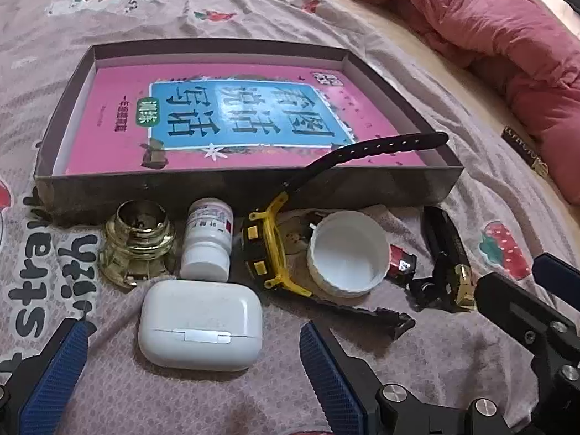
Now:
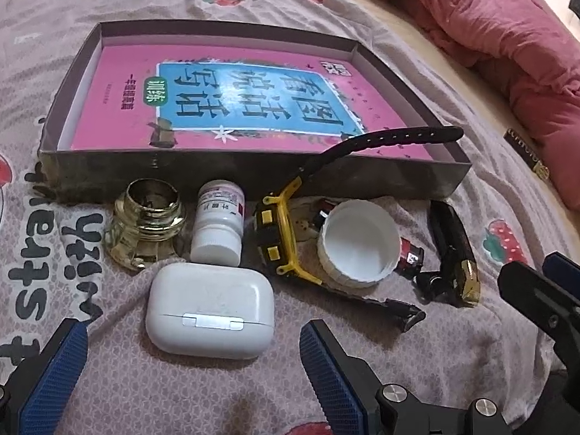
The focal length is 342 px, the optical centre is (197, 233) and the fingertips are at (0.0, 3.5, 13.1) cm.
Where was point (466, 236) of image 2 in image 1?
[460, 240]
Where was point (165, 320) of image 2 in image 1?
[156, 335]
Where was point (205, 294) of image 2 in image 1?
[194, 310]
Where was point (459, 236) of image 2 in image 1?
[452, 240]
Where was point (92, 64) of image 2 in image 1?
[86, 87]
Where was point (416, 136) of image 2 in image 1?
[401, 144]
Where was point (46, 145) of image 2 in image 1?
[41, 169]
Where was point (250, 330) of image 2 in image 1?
[238, 343]
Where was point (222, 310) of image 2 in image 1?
[211, 324]
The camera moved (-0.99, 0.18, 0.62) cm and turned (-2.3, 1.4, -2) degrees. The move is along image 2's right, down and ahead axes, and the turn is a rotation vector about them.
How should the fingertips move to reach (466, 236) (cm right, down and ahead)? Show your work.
Match in image 1: (460, 240)
Lens distortion: too large to triangulate
Depth ~ 18.7 cm
Right of the camera ~ 19.1 cm
Down from the camera ~ 0.2 cm
Offset = (right, down, depth) - fingertips = (19.1, 0.2, 18.7) - (0.0, 3.5, 13.1) = (19.1, -3.3, 5.6) cm
Between the fingers? no
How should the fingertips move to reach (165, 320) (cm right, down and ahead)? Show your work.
Match in image 1: (156, 335)
Lens distortion: small
Corrected for the turn = (156, 335) rotated by (2.3, -1.4, 2) degrees = (145, 319)
Parallax in x = 145 - 165 = -20 px
Pixels from centre = 145 - 197 = -52 px
Depth = (focal length * move right - pixels from centre * move ahead) / parallax = (342 * (-0.99) - (-52) * 0.62) / (-20) = (-338.58 - (-32.24)) / (-20) = -306.34 / (-20) = 15.3 cm
Right of the camera = (x - centre x) * depth / focal length = (165 - 197) * 15.3 / 342 = -1.4 cm
Down from the camera = (y - centre y) * depth / focal length = (320 - 233) * 15.3 / 342 = 3.9 cm
Offset = (right, down, depth) - fingertips = (-1.4, 3.9, 15.3) - (0.0, 3.5, 13.1) = (-1.4, 0.4, 2.2) cm
Between the fingers? no
